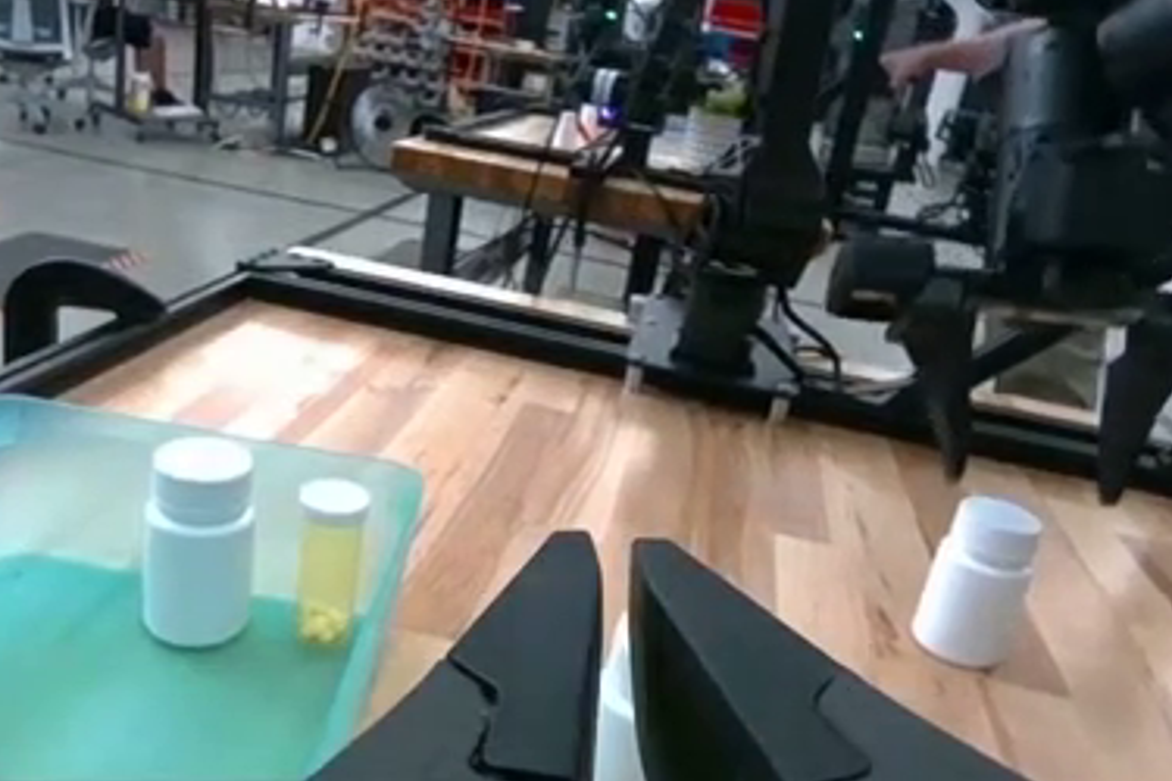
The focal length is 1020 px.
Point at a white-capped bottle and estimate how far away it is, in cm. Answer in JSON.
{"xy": [198, 520], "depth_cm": 36.5}
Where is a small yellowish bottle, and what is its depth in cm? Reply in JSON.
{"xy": [329, 498], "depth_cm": 38.1}
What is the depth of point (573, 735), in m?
0.07
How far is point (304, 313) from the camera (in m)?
0.79
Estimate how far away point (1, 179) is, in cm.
432.5
